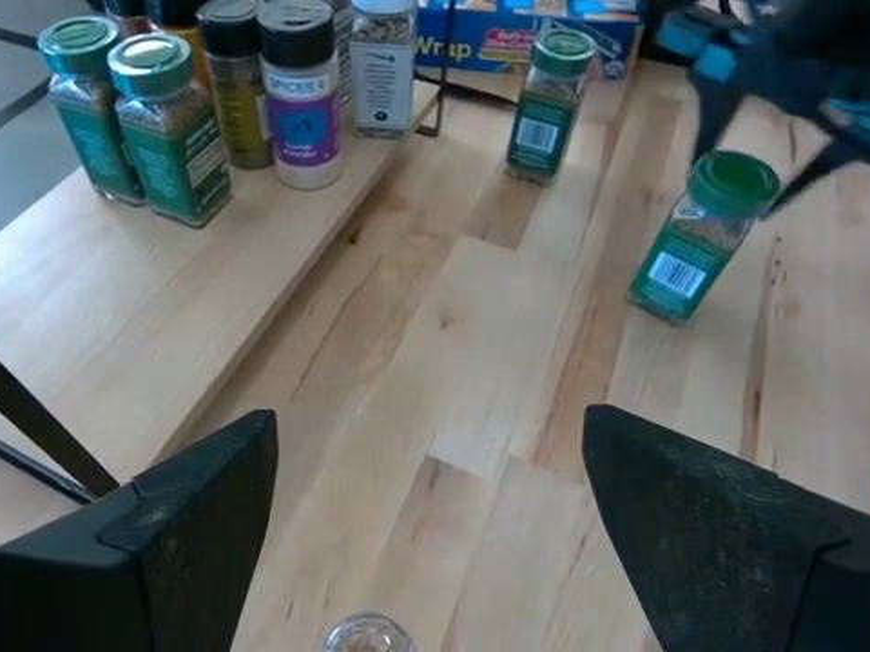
Which way would you flick the green-labelled jar near (734, 183), right or left from the camera's view, to shrink its gap to the green lid near (73, 44)?
(A) right (B) left
(B) left
Of the green-labelled jar near (734, 183) and the green lid near (73, 44), how many sit further right in the photo than the green lid near (73, 44): none or one?
(A) none (B) one
(B) one
If you crop this photo a little at a time from the top edge, which of the green-labelled jar near (734, 183) or the green lid near (73, 44) gets cut off first?
(A) the green lid (B) the green-labelled jar
(A) the green lid
